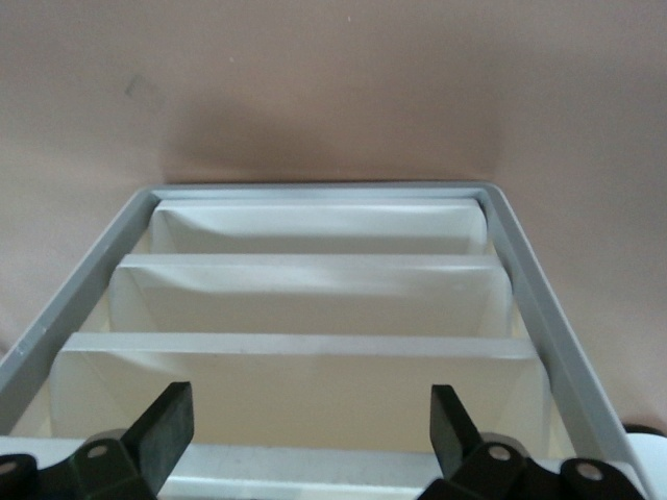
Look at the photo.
Please tell me the depth of the spot at (228, 154) as seen from the camera. I need it in centimetres.
=> By my estimate, the spot at (228, 154) is 31.2 cm from the camera.
Quick one: depth of the spot at (104, 410)? I need it in centimetres.
=> In camera coordinates, the spot at (104, 410) has a depth of 22.8 cm.
I need to know: is the spot at (336, 234) over 60 cm from the camera? Answer yes or no.
=> no
is the spot at (181, 238) behind the spot at (524, 469) depth-wise
Answer yes or no.
=> yes
distance from the spot at (573, 382) to the spot at (613, 121)? I need it in centimetres.
=> The real-world distance between the spot at (573, 382) and the spot at (613, 121) is approximately 19.5 cm.
How far is the spot at (613, 121) beyond the spot at (573, 382) as seen from the camera? I need it in centimetres.
=> Subtracting the depth of the spot at (573, 382) from that of the spot at (613, 121) gives 9.6 cm.
What's the straight distance from the spot at (181, 238) over to the spot at (104, 410)? I need it in centimetres.
=> Between the spot at (181, 238) and the spot at (104, 410), the distance is 14.3 cm.
Quick check: how far is the spot at (228, 154) from the spot at (524, 469)? I need it in centimetres.
=> The distance from the spot at (228, 154) to the spot at (524, 469) is 28.2 cm.
